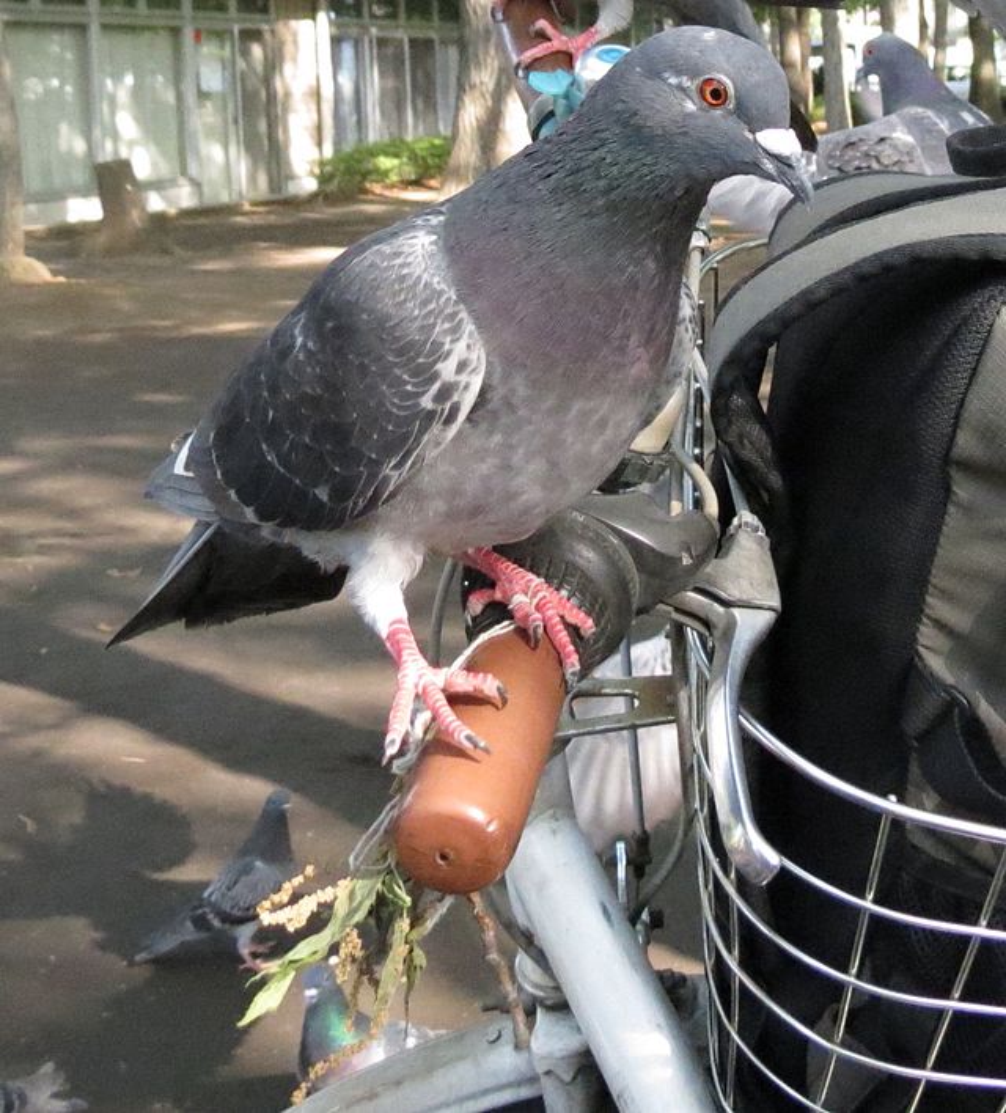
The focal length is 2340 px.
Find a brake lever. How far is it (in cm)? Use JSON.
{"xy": [733, 646], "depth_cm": 68.5}
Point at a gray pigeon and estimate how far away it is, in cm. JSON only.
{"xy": [470, 367], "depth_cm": 86.8}
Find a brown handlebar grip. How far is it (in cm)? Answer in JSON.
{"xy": [491, 783], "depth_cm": 62.2}
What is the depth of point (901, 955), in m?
0.739
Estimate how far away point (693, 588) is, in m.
0.716
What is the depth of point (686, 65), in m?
0.816
